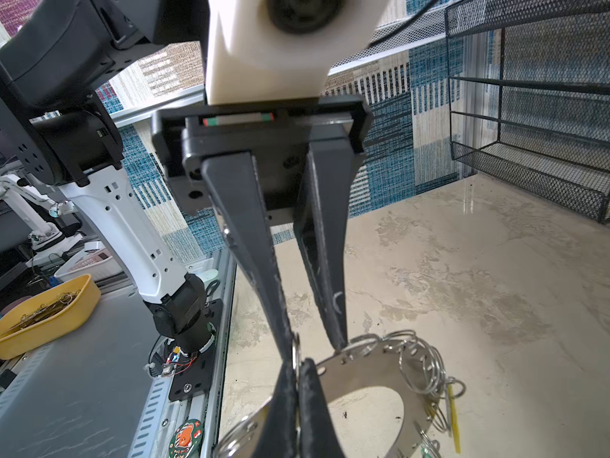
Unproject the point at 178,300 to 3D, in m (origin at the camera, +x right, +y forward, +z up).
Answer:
(-0.207, 0.415, -0.110)

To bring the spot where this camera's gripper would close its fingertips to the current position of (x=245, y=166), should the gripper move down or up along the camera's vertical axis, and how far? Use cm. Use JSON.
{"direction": "up", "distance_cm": 7.4}

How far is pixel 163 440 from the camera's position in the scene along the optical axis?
14.80 inches

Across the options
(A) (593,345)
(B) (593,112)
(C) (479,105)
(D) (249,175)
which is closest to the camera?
(D) (249,175)

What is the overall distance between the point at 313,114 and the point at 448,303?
1.363 ft

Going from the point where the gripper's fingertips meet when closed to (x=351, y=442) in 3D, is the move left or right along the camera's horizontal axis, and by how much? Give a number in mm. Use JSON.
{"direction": "right", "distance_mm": 60}

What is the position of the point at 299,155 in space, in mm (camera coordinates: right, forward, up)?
(-3, 124, 33)

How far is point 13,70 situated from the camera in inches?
8.61

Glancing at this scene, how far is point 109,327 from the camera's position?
61.6cm

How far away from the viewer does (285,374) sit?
8.1 centimetres

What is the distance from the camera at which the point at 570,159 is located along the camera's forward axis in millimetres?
510

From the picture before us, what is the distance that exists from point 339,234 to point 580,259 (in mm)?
535

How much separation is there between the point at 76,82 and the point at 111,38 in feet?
0.231

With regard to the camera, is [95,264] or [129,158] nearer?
[129,158]

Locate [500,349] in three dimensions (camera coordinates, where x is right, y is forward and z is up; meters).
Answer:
(0.262, 0.355, -0.151)

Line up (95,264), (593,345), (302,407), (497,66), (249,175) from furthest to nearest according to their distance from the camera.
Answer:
(95,264), (497,66), (593,345), (249,175), (302,407)

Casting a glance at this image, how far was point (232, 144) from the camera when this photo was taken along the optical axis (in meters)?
0.110

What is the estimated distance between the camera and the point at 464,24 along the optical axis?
0.497m

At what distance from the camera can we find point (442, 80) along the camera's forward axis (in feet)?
2.179

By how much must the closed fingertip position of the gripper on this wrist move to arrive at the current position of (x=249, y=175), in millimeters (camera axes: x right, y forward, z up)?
(-20, 13, 70)

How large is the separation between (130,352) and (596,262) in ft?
2.804

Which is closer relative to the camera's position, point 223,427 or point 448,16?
point 223,427

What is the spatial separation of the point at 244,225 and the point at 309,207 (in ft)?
0.112

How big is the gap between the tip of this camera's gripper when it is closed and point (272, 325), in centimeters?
1.7

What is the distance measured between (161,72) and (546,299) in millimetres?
811

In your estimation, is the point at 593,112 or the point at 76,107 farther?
the point at 593,112

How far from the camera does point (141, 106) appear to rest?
1.857 ft
